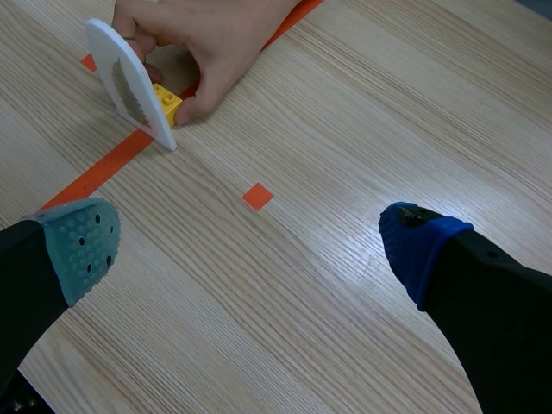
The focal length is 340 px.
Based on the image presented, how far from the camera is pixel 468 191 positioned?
0.31 meters

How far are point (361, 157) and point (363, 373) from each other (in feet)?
0.60

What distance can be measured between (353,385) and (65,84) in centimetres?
36.8

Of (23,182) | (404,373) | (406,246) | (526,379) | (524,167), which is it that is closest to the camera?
(526,379)

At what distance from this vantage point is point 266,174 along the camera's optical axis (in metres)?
0.30

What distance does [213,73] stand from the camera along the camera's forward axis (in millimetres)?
291

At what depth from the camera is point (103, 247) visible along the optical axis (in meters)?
0.11

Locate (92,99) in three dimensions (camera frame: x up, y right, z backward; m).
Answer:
(0.101, -0.179, -0.317)

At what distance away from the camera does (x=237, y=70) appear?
0.31 metres

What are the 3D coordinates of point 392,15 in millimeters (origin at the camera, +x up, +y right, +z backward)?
(221, 130, -388)

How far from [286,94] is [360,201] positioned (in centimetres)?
13.0

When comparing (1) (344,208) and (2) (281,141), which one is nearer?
(1) (344,208)

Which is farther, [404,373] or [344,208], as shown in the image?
[344,208]

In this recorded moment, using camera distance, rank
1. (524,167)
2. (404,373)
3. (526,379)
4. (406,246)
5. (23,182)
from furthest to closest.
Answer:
(524,167) > (23,182) > (404,373) > (406,246) > (526,379)

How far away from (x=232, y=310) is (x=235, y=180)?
10.9 centimetres

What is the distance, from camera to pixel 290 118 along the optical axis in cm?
32.5

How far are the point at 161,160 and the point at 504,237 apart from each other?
0.31m

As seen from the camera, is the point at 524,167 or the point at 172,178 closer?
the point at 172,178

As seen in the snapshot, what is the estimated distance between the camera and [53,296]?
0.09 m

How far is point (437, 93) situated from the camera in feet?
1.15

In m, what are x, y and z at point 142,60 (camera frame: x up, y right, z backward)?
(0.122, -0.117, -0.282)

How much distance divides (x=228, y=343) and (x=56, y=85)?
29.0 cm

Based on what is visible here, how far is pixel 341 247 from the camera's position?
28.2 centimetres
